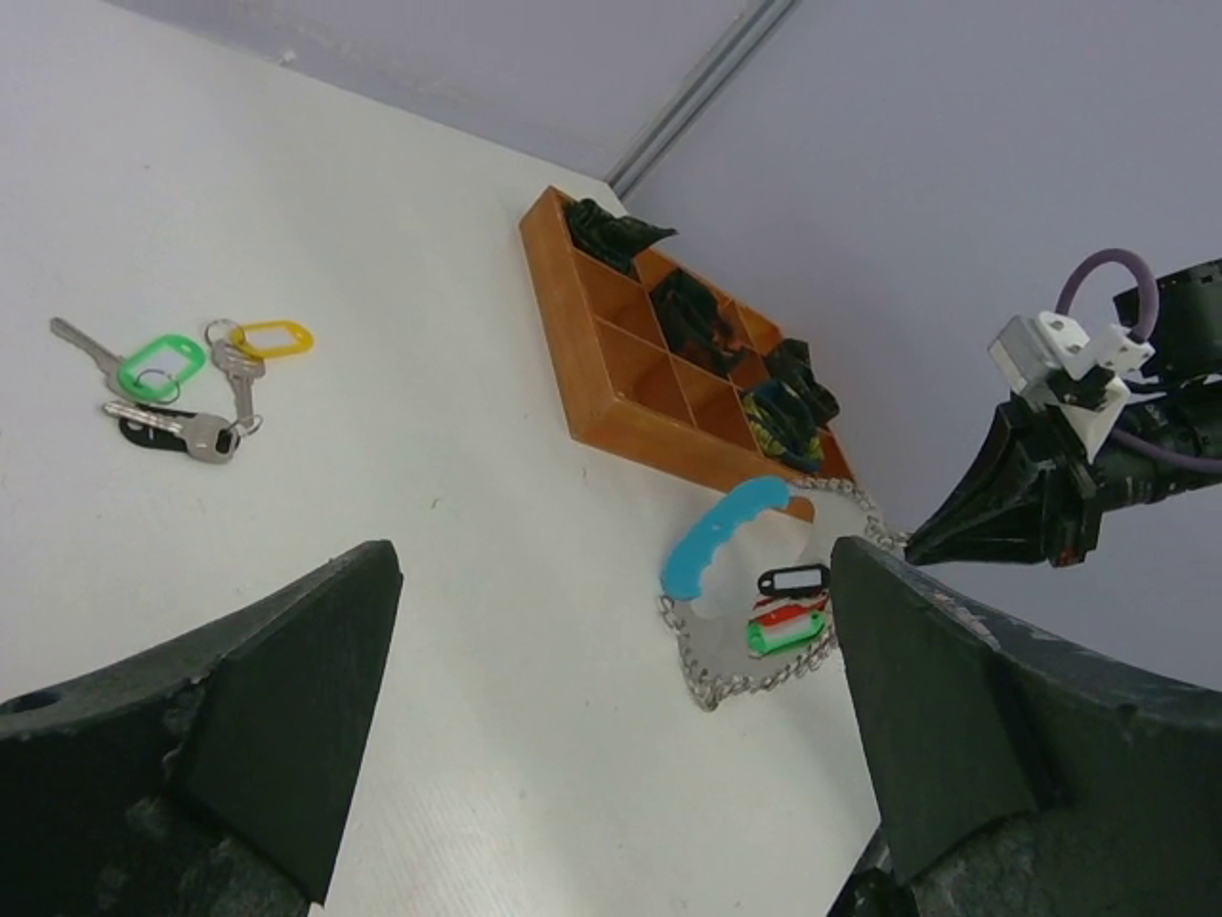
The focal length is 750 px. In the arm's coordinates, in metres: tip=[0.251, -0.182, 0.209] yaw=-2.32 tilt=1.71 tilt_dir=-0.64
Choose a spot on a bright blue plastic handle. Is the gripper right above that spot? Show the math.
Bright blue plastic handle: at (757, 495)
Where the gripper would land: (241, 868)
Gap right in the picture: about 0.229 m
Gap up in the picture: about 0.275 m
Picture right, in the arm's axes = (cos(yaw), sin(yaw)) = (cos(-2.32), sin(-2.32)) = (-0.681, -0.732)
Picture up, in the arm's axes = (-sin(yaw), cos(yaw)) = (0.732, -0.681)
Move = gap right * picture right + gap up * picture up = 0.229 * (-0.681, -0.732) + 0.275 * (0.732, -0.681) = (0.045, -0.355) m
Target = tip + move = (0.251, -0.182) + (0.045, -0.355) = (0.296, -0.537) m
Length of the move = sqrt(0.045^2 + (-0.355)^2) = 0.358 m
Lined up (within 0.02 m)? 0.358 >= 0.02, so no
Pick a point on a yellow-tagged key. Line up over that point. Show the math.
Yellow-tagged key: at (264, 339)
Where the gripper would land: (241, 868)
Gap right in the picture: about -0.085 m (measured in the arm's xy plane; from this camera angle, the point appears right of the landing spot)
Gap up in the picture: about 0.241 m
Picture right, in the arm's axes = (cos(yaw), sin(yaw)) = (cos(-2.32), sin(-2.32)) = (-0.681, -0.732)
Picture up, in the arm's axes = (-sin(yaw), cos(yaw)) = (0.732, -0.681)
Move = gap right * picture right + gap up * picture up = -0.085 * (-0.681, -0.732) + 0.241 * (0.732, -0.681) = (0.234, -0.102) m
Target = tip + move = (0.251, -0.182) + (0.234, -0.102) = (0.485, -0.284) m
Length of the move = sqrt(0.234^2 + (-0.102)^2) = 0.255 m
Already lined up (within 0.02 m)? 0.255 >= 0.02, so no
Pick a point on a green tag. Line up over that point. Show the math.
Green tag: at (155, 373)
Where the gripper would land: (241, 868)
Gap right in the picture: about -0.114 m
Gap up in the picture: about 0.182 m
Picture right, in the arm's axes = (cos(yaw), sin(yaw)) = (cos(-2.32), sin(-2.32)) = (-0.681, -0.732)
Picture up, in the arm's axes = (-sin(yaw), cos(yaw)) = (0.732, -0.681)
Move = gap right * picture right + gap up * picture up = -0.114 * (-0.681, -0.732) + 0.182 * (0.732, -0.681) = (0.211, -0.040) m
Target = tip + move = (0.251, -0.182) + (0.211, -0.040) = (0.462, -0.222) m
Length of the move = sqrt(0.211^2 + (-0.040)^2) = 0.215 m
Already lined up (within 0.02 m)? 0.215 >= 0.02, so no
